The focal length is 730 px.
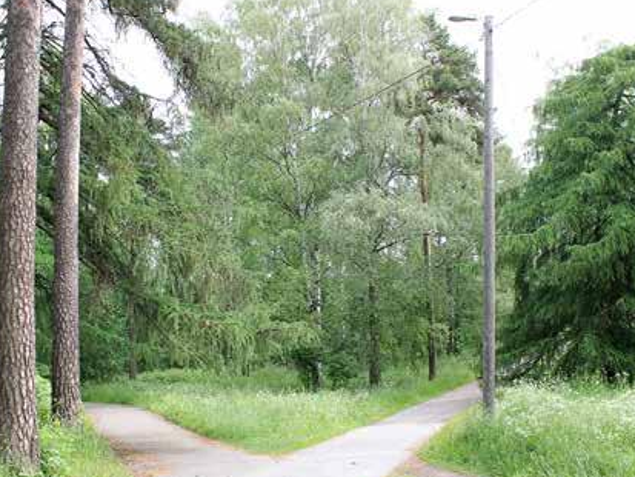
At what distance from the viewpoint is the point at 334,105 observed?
2516 cm

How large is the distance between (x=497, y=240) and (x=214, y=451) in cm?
1131

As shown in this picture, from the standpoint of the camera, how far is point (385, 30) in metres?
25.4

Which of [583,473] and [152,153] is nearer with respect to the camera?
[583,473]

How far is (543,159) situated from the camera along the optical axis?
21946mm

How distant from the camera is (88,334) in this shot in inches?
1018

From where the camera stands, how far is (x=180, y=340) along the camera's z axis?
13.5 m

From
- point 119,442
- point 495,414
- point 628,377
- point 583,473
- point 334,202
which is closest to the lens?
point 583,473

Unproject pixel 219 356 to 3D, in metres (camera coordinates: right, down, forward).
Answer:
(-1.81, 2.16, 13.48)

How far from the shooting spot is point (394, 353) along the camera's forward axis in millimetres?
25725

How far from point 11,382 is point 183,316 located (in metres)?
5.02

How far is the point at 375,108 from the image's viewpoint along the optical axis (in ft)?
81.0

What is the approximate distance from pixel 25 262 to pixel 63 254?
3108 millimetres

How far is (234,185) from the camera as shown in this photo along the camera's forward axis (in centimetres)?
2545

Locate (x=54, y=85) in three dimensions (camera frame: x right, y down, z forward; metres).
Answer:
(-4.82, -2.81, 13.32)

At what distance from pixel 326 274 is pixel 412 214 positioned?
3.77 m

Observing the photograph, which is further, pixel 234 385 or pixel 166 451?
pixel 234 385

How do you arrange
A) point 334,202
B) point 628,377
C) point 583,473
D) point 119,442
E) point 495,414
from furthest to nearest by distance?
point 334,202
point 628,377
point 119,442
point 495,414
point 583,473

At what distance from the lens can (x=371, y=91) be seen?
24266 millimetres

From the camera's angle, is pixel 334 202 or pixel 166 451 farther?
pixel 334 202

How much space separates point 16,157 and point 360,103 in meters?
17.1

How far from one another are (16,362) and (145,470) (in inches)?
154

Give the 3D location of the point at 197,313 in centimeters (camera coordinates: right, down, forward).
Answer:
(-218, 135, 1333)
